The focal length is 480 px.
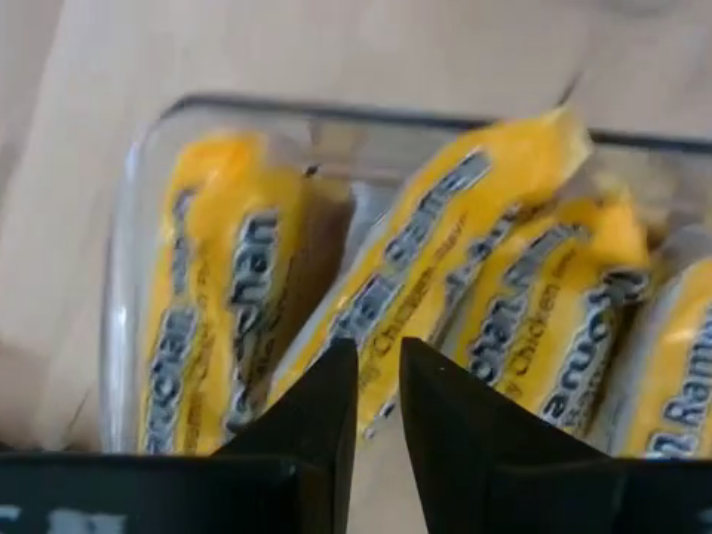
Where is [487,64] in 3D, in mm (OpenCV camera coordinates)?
(59, -91, 220)

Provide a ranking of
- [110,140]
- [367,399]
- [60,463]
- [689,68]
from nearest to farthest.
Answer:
[60,463] → [367,399] → [689,68] → [110,140]

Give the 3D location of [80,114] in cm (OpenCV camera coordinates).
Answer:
(-13.9, -7.7, 23.5)

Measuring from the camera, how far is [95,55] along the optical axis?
0.230m

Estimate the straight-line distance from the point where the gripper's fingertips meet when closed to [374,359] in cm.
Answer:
3.0

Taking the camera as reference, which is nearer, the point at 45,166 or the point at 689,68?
the point at 689,68

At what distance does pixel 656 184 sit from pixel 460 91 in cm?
9.7

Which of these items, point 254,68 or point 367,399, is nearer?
point 367,399

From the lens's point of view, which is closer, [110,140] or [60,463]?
[60,463]

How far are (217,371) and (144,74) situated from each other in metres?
0.165

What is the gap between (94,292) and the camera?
248mm

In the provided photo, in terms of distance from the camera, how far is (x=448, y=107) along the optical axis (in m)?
0.224

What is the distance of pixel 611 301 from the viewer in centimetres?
14.1

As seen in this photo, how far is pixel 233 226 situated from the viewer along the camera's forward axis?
141 millimetres

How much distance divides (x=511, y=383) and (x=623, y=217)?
5.9 centimetres

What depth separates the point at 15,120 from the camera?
0.778 ft

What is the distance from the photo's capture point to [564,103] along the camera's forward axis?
0.723 ft

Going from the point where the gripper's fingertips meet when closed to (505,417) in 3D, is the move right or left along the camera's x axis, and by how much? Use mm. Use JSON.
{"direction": "right", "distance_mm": 17}

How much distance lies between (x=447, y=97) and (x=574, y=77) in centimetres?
5.6

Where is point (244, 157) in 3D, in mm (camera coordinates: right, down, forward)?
(-34, -33, 144)

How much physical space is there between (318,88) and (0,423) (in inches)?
10.24

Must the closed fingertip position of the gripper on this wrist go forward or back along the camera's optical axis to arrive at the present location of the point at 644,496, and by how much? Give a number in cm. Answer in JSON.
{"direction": "back", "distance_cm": 7.4}

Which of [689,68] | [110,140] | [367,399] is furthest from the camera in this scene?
[110,140]

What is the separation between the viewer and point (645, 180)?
0.726ft

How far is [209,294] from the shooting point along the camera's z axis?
5.58 inches

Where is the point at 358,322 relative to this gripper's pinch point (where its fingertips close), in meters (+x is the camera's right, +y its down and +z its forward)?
(-0.004, -0.004, 0.030)

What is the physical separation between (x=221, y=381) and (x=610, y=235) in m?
0.122
